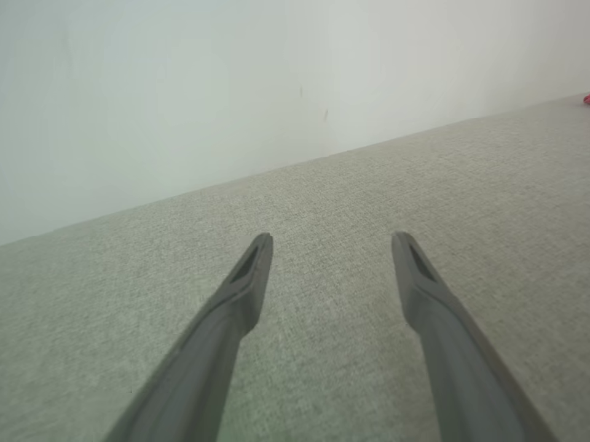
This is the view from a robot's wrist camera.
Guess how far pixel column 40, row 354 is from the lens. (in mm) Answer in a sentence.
In camera coordinates, pixel column 40, row 354 has a depth of 127 mm.
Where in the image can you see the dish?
I don't see any dish in this image.
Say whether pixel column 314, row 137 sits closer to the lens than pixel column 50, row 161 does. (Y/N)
N
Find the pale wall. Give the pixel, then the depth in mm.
column 182, row 93, 372 mm
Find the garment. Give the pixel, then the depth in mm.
I can't see the garment here.
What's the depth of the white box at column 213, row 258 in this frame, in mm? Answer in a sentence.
This photo doesn't show any white box.
